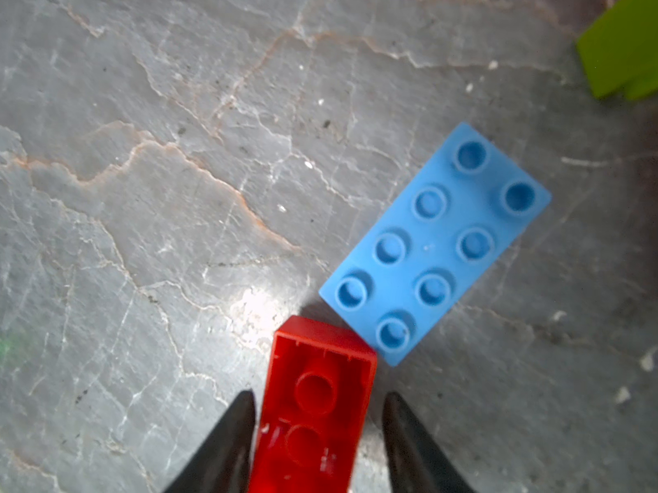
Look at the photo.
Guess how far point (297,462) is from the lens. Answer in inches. 3.2
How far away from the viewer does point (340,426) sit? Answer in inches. 3.3
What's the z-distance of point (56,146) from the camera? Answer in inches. 4.8
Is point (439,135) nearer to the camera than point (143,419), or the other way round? point (439,135)
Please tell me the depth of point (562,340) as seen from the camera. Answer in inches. 3.7
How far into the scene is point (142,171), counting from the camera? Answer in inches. 4.6
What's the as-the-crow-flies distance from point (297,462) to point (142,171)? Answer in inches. 4.7
